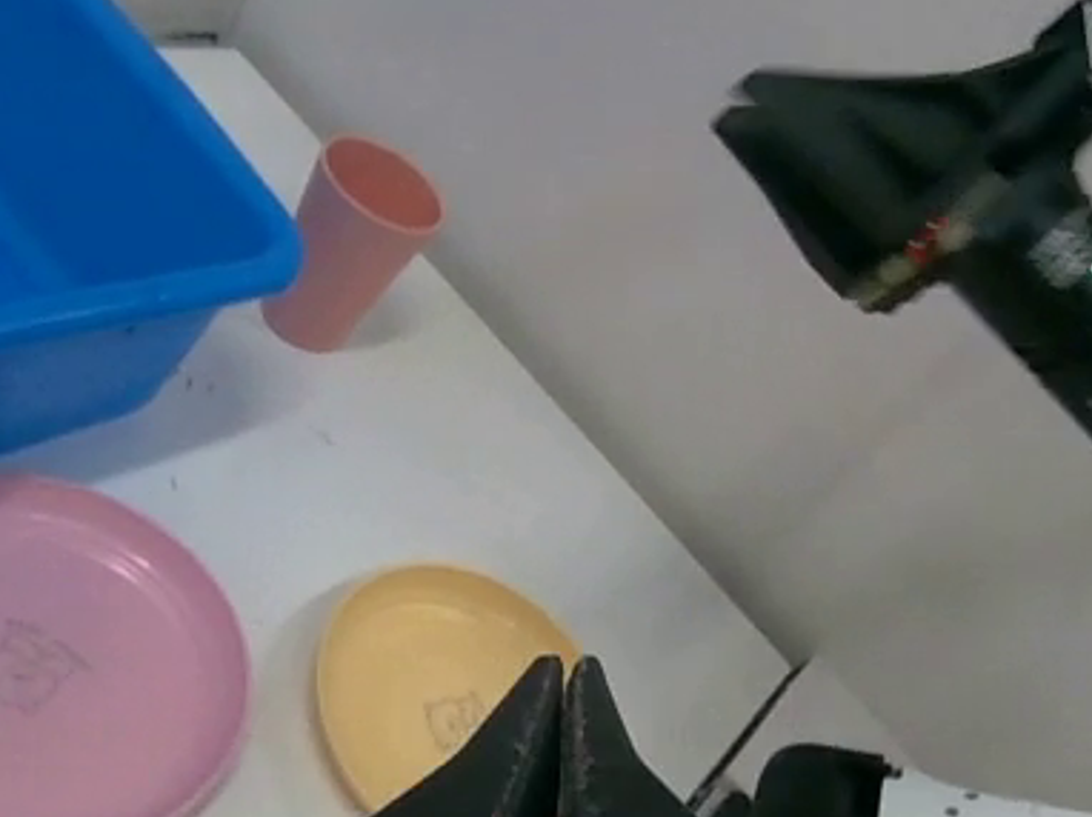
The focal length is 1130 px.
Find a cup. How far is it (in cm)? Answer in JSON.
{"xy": [367, 215], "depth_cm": 68.9}
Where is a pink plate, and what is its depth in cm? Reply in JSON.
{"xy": [18, 667], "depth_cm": 51.3}
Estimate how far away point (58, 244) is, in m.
0.658
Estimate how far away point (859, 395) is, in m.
0.820
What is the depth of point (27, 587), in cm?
53.8
